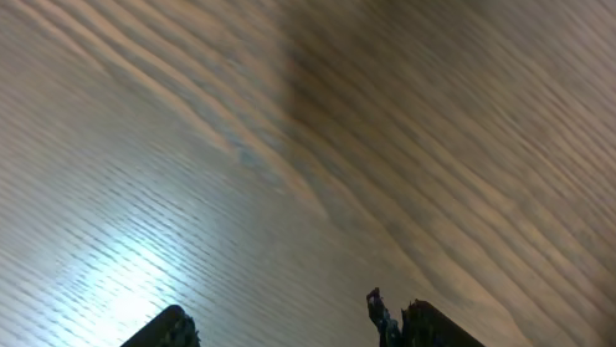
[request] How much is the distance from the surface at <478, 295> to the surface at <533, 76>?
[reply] 5.2 inches
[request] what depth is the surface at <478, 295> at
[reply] 9.5 inches
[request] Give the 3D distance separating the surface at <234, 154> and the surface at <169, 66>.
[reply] 2.2 inches
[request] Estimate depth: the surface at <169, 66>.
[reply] 8.0 inches
